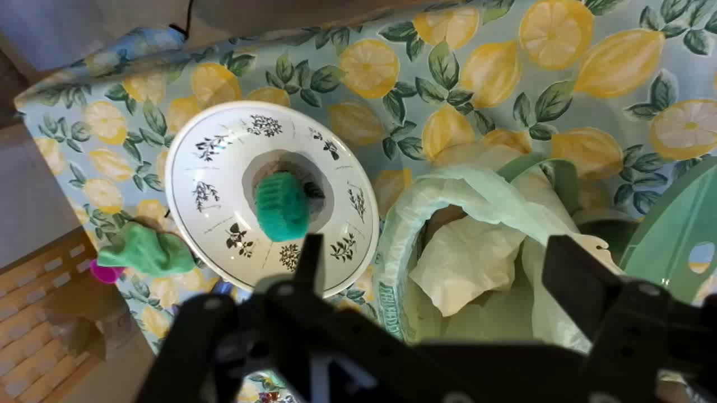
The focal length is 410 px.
the depth at the spot at (378, 87)?
[a] 0.542 m
[b] 0.295 m
[a]

distance from the spot at (173, 209) to the bowl near (343, 173)?
[a] 0.271 m
[b] 0.479 m
[c] 0.848 m
[d] 1.501 m
[a]

Could you work out the distance between the spot at (508, 74) and the spot at (42, 52)?
[a] 3.220 m
[b] 1.808 m
[b]

